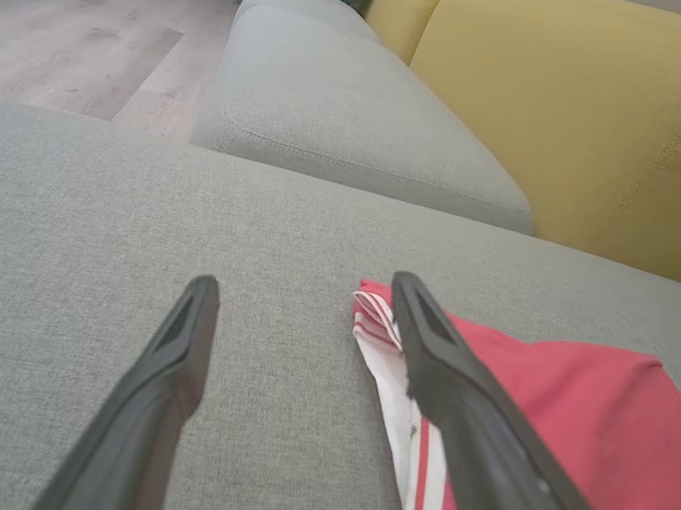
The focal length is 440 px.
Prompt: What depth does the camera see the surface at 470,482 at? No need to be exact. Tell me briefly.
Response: I'd estimate 0.07m.

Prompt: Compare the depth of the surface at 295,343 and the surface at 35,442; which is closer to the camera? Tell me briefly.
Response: The surface at 35,442 is closer to the camera.

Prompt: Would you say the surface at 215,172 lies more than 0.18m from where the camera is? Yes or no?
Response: yes

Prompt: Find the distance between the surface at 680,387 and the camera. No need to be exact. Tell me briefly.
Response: Around 0.36m.

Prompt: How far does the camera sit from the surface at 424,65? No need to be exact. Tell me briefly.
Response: About 1.45m from the camera.

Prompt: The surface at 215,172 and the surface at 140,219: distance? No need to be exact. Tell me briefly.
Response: Close to 0.11m.

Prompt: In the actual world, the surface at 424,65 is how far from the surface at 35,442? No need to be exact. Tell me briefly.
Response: Estimated: 1.51m.

